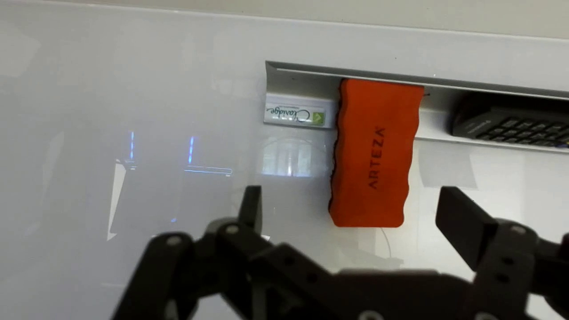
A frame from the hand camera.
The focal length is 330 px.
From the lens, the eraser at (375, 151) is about 0.236 m away.
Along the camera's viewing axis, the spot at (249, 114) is 0.286 m out.
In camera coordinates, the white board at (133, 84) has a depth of 0.285 m.
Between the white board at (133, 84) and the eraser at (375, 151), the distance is 0.213 m.
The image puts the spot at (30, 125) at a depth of 0.282 m.
